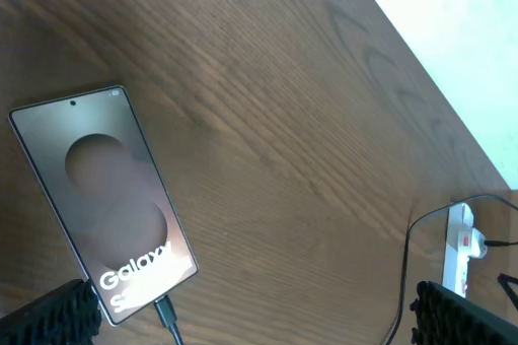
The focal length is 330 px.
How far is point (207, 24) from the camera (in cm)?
31.3
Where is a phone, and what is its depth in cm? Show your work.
Location: (78, 131)
Opposite edges: (64, 99), (159, 297)
Apparent span = sqrt((159 - 64)^2 + (297 - 99)^2) = 220 px
True span ≈ 15.9 cm
Distance = focal length * true span / apparent span = 330 * 15.9 / 220 = 23.9 cm
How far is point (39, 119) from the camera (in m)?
0.212
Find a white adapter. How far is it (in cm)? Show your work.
Location: (465, 238)
Opposite edges: (446, 248), (486, 251)
Apparent span = sqrt((486 - 446)^2 + (251 - 248)^2) = 40 px
True span ≈ 7.3 cm
Distance = focal length * true span / apparent span = 330 * 7.3 / 40 = 60.2 cm
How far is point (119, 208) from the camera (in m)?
0.248
